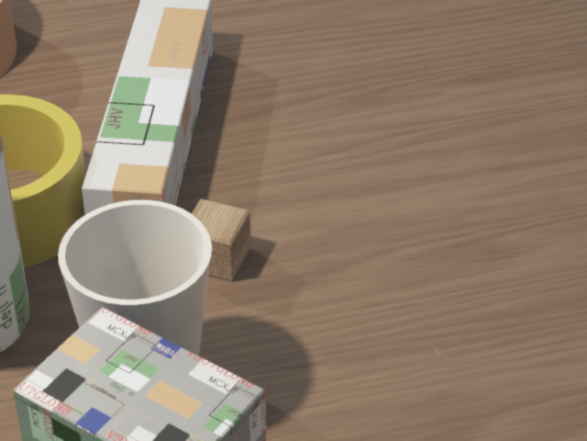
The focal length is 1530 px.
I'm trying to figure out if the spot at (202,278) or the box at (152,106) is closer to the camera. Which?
spot at (202,278)
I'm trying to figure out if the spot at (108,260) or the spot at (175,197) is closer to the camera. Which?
spot at (108,260)
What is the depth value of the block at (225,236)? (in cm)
80.3
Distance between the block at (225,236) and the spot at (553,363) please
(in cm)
18.2
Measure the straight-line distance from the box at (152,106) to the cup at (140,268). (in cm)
14.3
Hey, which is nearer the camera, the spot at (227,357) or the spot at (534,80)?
spot at (227,357)
